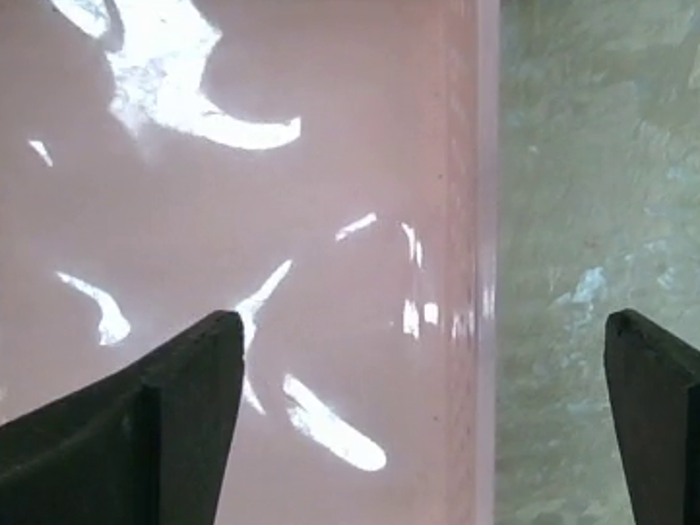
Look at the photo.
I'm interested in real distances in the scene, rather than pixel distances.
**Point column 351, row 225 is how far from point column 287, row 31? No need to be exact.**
Estimated: 7 centimeters.

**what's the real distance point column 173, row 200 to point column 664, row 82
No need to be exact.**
Somewhere around 18 centimeters.

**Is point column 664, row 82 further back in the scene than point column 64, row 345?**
No.

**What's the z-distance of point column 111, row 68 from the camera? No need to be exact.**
Roughly 27 centimeters from the viewpoint.

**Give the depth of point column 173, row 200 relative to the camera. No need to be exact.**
I'd say 28 centimeters.

